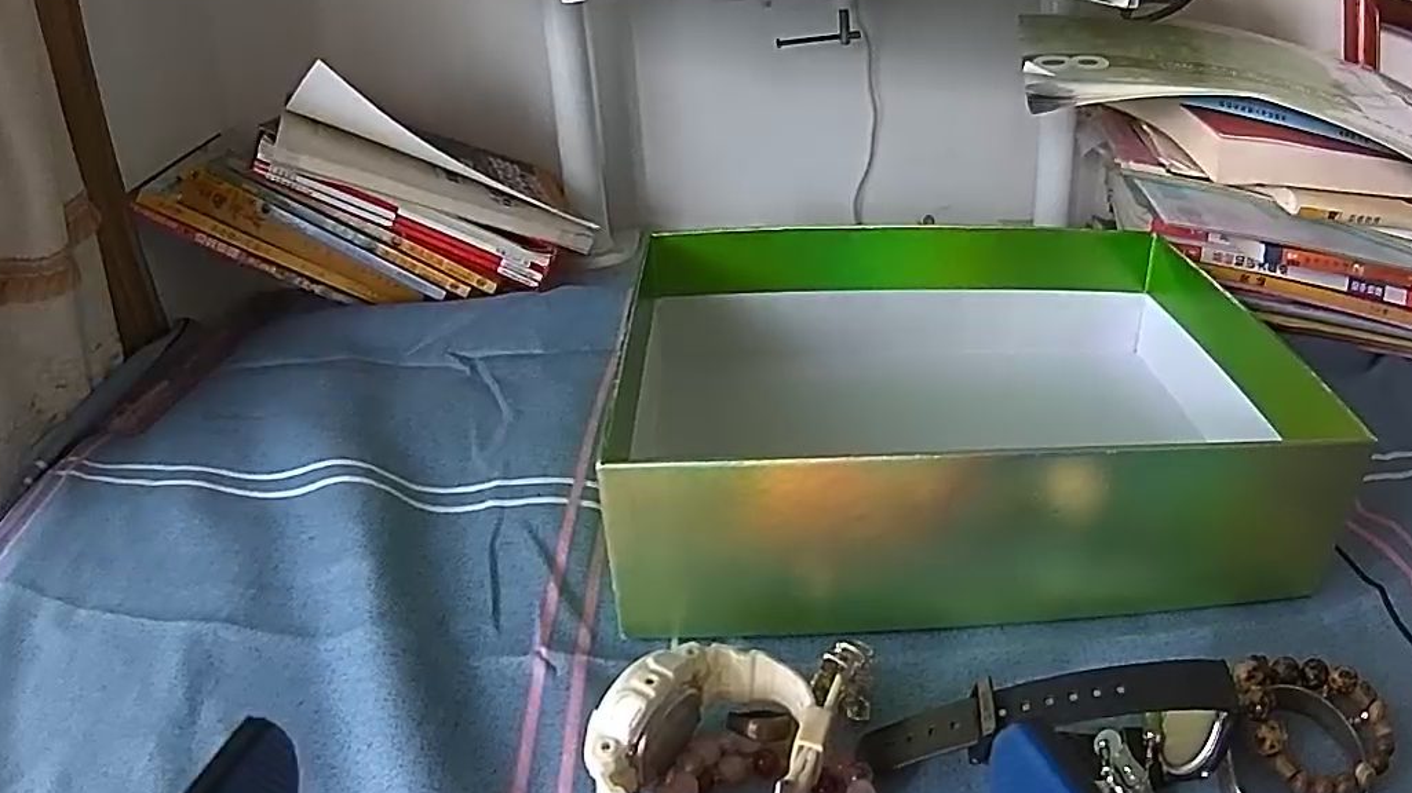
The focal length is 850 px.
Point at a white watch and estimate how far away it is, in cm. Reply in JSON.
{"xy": [650, 711], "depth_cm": 21.7}
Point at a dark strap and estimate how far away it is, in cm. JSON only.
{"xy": [1163, 686], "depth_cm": 19.9}
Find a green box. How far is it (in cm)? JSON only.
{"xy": [857, 431], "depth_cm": 37.6}
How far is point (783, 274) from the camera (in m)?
0.41
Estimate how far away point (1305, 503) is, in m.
0.23
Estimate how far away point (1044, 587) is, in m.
0.26
